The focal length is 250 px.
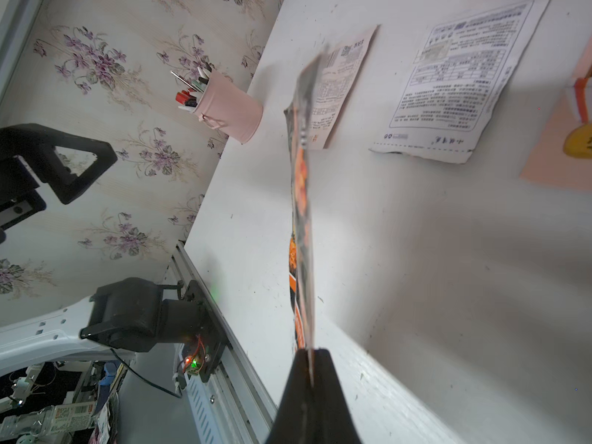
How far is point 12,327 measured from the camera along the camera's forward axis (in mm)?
355

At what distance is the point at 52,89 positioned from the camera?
1.670 feet

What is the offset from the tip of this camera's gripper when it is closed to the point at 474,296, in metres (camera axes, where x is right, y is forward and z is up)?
(0.116, 0.068, 0.003)

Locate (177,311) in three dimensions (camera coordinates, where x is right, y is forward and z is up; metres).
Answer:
(-0.188, 0.408, -0.133)

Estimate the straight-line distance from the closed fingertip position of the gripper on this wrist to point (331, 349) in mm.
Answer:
158

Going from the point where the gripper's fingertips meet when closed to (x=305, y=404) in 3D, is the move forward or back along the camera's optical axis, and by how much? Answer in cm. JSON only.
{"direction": "back", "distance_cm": 2.6}

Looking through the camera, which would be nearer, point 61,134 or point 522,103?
point 522,103

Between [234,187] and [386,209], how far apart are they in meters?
0.363

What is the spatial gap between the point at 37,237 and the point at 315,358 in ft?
2.354

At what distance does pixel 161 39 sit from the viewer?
579 millimetres

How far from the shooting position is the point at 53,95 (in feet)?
1.676

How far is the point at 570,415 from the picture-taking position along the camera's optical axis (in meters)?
0.120

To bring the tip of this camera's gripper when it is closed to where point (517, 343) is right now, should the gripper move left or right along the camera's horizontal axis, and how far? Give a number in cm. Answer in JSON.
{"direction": "right", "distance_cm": 12.6}

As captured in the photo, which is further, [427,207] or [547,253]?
[427,207]

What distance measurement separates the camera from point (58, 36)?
1.625ft

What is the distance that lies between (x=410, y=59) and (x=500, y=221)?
197 mm

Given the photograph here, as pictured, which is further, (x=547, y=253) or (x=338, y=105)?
(x=338, y=105)

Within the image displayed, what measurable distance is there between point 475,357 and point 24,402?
4.413 ft

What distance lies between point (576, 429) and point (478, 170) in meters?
0.149

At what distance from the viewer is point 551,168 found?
5.97 inches

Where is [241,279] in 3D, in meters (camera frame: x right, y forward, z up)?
(-0.085, 0.396, -0.084)

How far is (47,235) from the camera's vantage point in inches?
21.94

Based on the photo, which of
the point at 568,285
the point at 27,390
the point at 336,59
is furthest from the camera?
the point at 27,390

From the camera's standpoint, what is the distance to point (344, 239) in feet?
0.864

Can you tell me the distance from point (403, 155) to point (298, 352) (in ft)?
0.683

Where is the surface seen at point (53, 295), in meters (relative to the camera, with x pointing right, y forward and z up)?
(-0.544, 0.588, -0.153)

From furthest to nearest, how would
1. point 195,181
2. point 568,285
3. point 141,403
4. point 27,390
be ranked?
point 27,390, point 195,181, point 141,403, point 568,285
